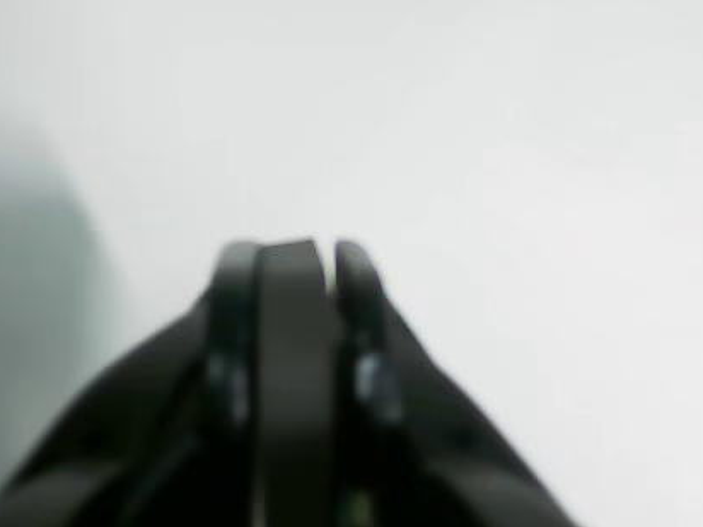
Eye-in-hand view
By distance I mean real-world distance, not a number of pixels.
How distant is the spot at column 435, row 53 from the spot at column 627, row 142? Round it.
4 centimeters
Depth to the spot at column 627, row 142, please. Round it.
17 centimeters
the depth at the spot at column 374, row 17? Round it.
18 centimeters
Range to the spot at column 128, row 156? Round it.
18 centimeters
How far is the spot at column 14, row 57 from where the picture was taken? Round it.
18 centimeters
